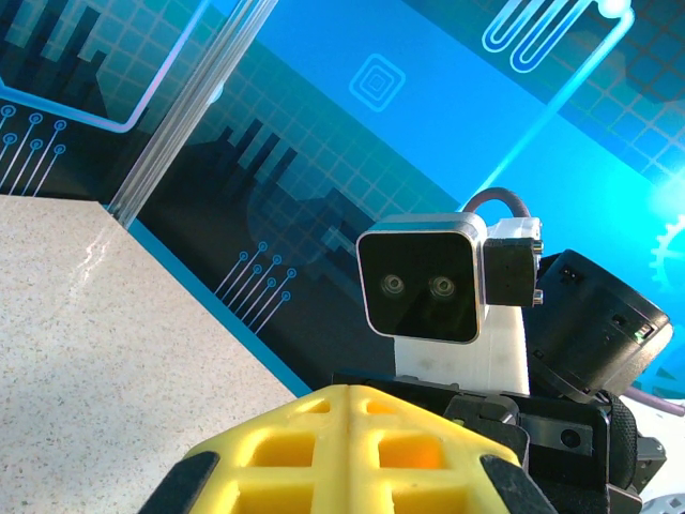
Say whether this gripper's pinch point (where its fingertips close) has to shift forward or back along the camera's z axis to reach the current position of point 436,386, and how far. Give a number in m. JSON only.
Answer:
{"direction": "forward", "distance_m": 0.063}

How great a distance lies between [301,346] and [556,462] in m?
0.635

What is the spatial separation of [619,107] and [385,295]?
623mm

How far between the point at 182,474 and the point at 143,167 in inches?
32.76

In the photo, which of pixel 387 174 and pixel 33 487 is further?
pixel 387 174

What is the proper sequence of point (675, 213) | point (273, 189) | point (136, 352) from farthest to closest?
point (273, 189) > point (675, 213) > point (136, 352)

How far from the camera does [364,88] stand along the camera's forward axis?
27.31 inches

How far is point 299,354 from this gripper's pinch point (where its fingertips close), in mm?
681

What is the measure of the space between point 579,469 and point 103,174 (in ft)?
2.670

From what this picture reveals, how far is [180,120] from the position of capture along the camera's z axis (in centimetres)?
75.8

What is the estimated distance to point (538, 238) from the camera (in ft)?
0.460

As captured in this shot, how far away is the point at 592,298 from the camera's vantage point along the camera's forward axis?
0.195 meters

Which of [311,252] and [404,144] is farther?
[311,252]

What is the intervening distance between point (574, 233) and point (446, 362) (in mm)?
553

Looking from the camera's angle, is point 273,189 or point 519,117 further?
point 273,189

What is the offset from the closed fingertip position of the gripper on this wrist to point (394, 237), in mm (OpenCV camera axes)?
(16, -41, 49)

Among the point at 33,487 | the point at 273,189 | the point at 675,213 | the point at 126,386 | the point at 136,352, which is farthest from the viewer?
the point at 273,189

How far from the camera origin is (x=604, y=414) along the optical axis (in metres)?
0.139

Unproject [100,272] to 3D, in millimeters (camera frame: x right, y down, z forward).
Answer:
(-355, 24, 605)

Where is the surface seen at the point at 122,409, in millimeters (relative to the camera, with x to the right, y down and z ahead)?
(-237, 165, 445)

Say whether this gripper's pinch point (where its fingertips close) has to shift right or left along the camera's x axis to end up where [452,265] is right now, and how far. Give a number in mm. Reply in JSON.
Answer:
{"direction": "right", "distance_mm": 35}

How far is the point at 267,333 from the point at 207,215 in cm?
25.0

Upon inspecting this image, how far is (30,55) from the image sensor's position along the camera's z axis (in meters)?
0.519

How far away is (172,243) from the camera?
0.814 m

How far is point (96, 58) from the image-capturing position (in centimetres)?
58.7

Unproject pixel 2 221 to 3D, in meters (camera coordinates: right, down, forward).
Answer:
(-0.458, -0.048, 0.556)

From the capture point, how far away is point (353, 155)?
2.315 feet
